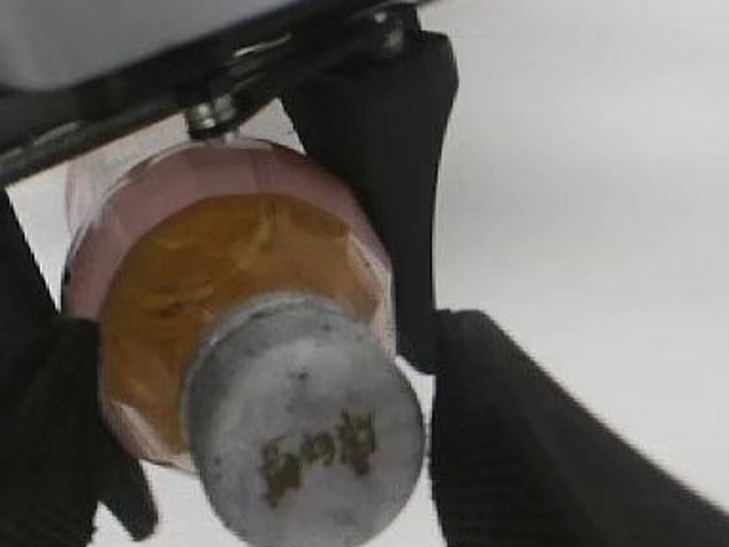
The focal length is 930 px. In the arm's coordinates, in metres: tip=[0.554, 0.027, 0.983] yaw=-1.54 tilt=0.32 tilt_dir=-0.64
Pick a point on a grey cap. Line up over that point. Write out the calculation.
Grey cap: pixel (305, 431)
Spot straight below the gripper: (273, 386)
Gap right in the image ≈ 0.002 m
Gap up in the image ≈ -0.003 m
Image right, in the arm's axes = (cos(yaw), sin(yaw)) = (cos(-1.54), sin(-1.54)) = (0.031, -1.000)
Image up, in the arm's axes = (-sin(yaw), cos(yaw)) = (1.000, 0.031)
Move = gap right · image right + gap up · image up = 0.002 · (0.031, -1.000) + (-0.003) · (1.000, 0.031) = (-0.003, -0.002) m
New position = tip + move = (0.554, 0.027) + (-0.003, -0.002) = (0.551, 0.025) m
Distance to move = √((-0.003)² + (-0.002)²) = 0.004 m
Already lined up (within 0.02 m)? 0.004 < 0.02, so yes
